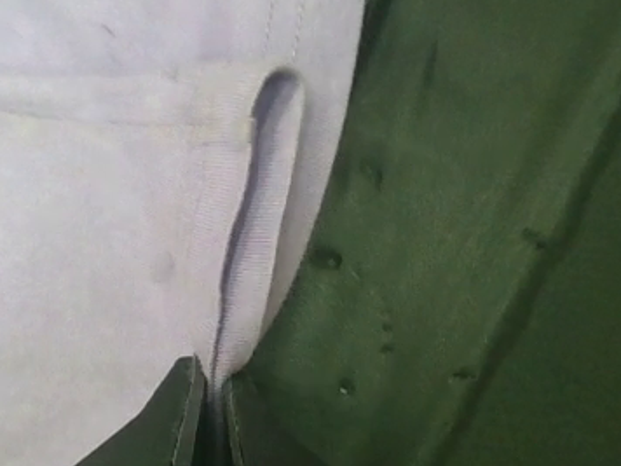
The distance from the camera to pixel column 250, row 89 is 0.16 m.
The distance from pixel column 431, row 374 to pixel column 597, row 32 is 0.09 m.
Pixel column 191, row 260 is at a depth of 0.16 m.
